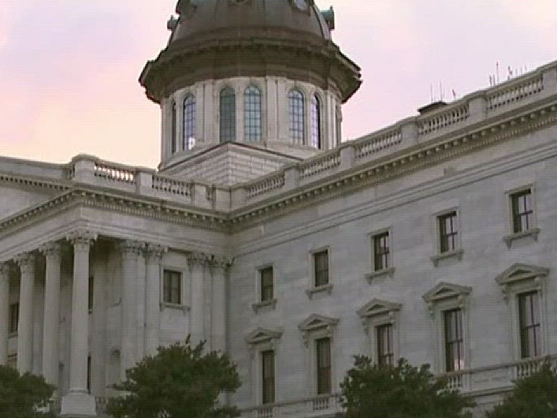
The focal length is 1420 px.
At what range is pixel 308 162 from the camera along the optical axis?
6003cm

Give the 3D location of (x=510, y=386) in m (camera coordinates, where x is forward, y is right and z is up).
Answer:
(47.64, 7.71, -5.90)

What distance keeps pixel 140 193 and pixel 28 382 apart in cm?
1438

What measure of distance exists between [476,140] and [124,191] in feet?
52.1

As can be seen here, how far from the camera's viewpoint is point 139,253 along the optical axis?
5967 centimetres

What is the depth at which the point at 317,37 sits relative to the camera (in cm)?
7216

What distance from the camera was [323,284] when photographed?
57.2 meters

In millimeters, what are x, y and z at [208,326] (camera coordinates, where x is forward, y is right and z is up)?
(61024, -3030, -5047)

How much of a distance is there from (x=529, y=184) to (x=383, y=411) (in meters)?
10.7

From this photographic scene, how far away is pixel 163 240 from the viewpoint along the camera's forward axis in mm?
60570

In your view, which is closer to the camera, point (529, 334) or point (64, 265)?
point (529, 334)

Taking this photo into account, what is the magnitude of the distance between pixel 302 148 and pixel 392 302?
59.9 ft

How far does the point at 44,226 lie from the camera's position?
6111 centimetres

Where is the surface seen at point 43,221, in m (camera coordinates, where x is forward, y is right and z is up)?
(61.20, -10.20, -0.53)

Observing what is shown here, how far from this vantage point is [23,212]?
6172 cm

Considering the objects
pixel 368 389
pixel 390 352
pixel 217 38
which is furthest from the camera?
pixel 217 38

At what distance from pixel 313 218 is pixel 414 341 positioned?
8302 millimetres

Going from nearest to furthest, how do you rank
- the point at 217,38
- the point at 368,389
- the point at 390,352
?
1. the point at 368,389
2. the point at 390,352
3. the point at 217,38

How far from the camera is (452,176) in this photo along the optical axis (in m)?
52.3

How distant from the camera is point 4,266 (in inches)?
2503

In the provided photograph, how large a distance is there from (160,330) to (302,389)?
679 cm

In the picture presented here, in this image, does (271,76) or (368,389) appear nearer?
(368,389)

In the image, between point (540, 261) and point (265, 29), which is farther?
point (265, 29)
